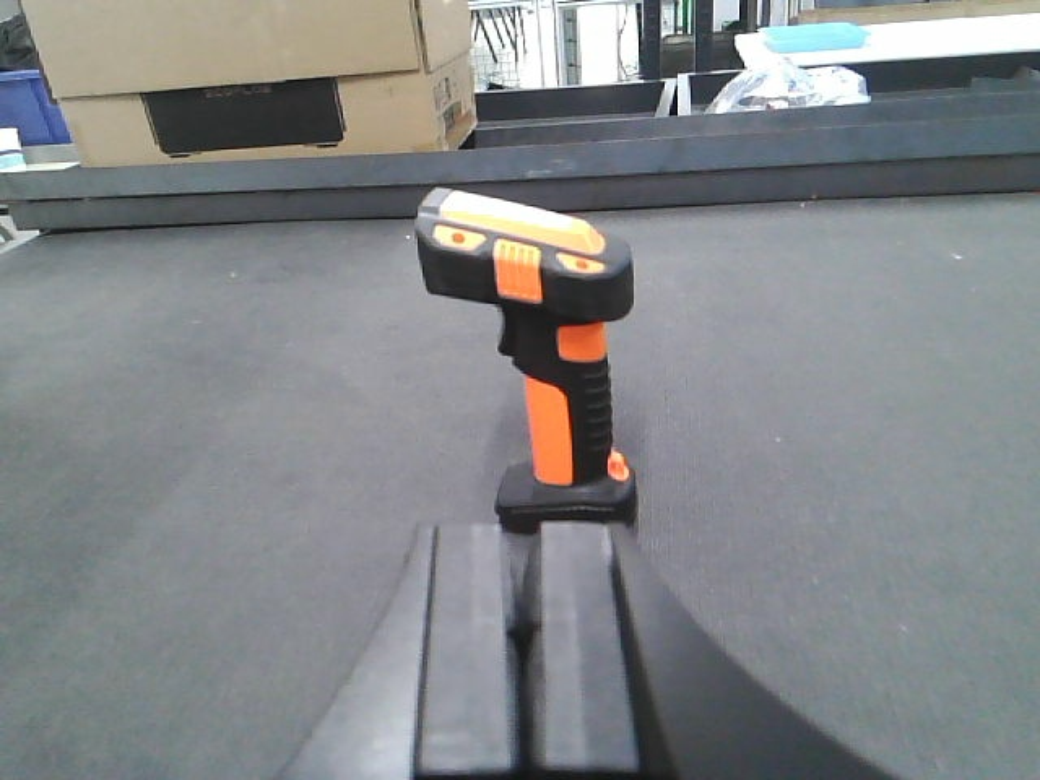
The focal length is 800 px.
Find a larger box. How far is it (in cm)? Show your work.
Pixel: (156, 82)
Edges: (49, 82), (472, 82)
Size in pixels = 472 − 49 = 423 px
Real size ≈ 53.1 cm
Depth = focal length × real size / size in pixels = 800 × 53.1 / 423 = 100.4 cm
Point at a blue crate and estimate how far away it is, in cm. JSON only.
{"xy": [26, 109], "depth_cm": 171.2}
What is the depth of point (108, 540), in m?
0.483
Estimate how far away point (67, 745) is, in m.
0.354
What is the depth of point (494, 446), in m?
0.531
